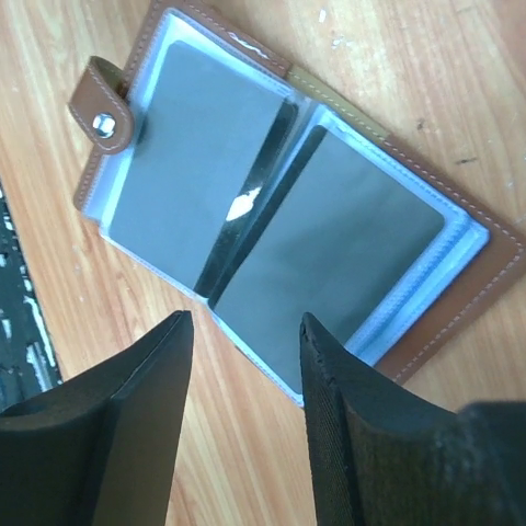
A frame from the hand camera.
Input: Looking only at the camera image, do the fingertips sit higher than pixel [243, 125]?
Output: No
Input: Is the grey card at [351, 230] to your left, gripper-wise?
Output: No
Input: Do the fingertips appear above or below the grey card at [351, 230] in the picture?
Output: Below
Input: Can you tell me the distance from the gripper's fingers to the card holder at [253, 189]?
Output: ~5.1 cm
